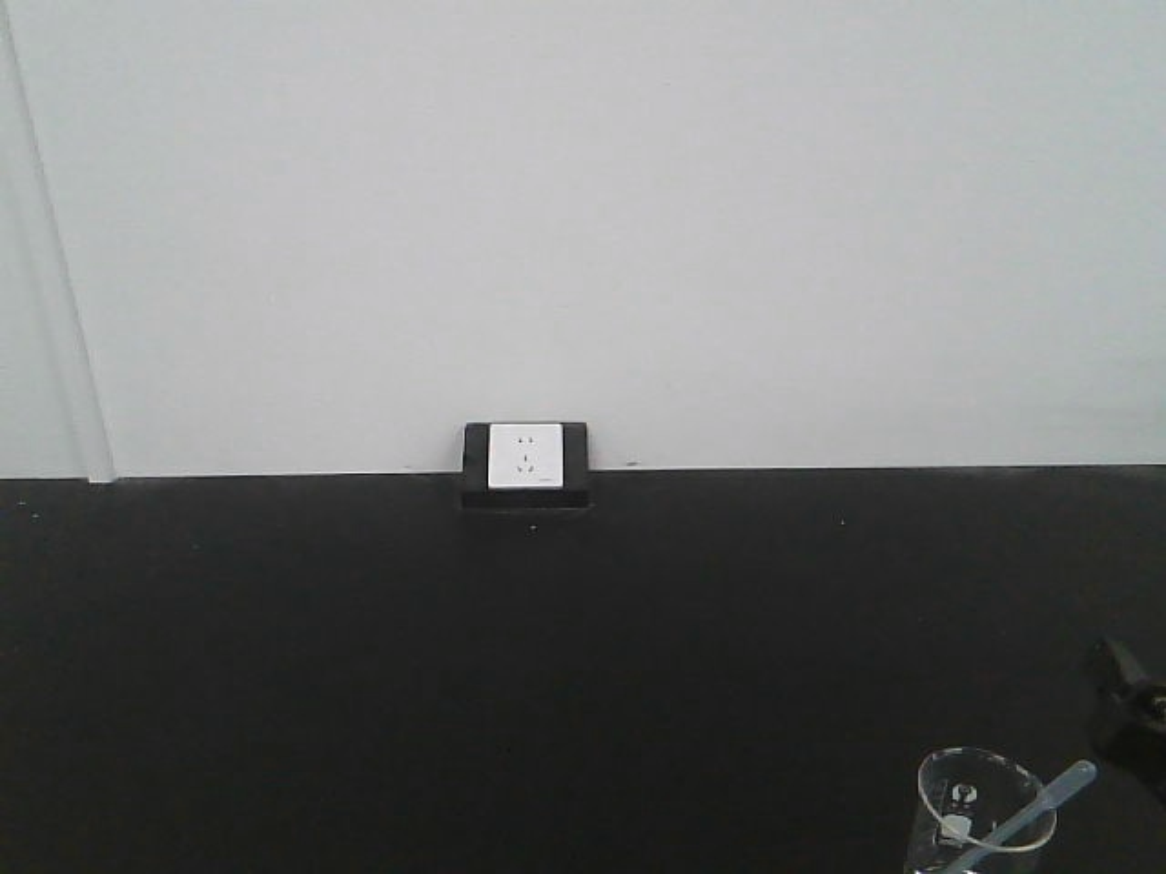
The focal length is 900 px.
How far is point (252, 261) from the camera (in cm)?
99.6
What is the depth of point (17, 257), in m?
0.972
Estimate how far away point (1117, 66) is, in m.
0.917
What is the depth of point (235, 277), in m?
1.005
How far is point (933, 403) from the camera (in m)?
1.104
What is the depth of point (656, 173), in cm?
97.1
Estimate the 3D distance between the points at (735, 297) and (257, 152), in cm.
54.3
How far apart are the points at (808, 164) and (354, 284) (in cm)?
51.5
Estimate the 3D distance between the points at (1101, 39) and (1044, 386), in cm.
38.7
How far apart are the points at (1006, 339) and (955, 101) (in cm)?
29.0
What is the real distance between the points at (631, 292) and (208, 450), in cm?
54.8
